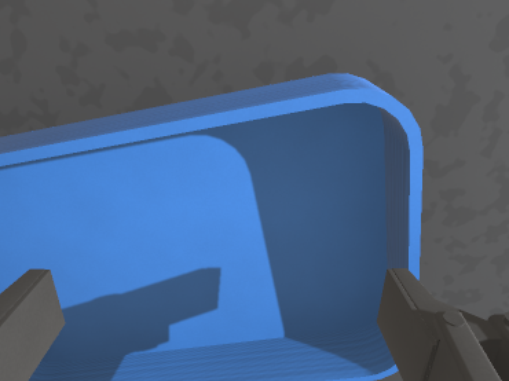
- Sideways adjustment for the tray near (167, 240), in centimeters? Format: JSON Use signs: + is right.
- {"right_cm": -2.5}
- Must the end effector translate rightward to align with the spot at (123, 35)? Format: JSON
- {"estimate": false}
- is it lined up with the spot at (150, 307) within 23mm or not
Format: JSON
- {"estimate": false}
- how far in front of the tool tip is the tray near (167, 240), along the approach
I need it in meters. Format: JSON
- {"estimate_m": 0.036}
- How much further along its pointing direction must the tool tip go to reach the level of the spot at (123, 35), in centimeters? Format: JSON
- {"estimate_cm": 3.5}
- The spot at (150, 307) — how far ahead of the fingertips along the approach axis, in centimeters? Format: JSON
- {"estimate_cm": 3.9}
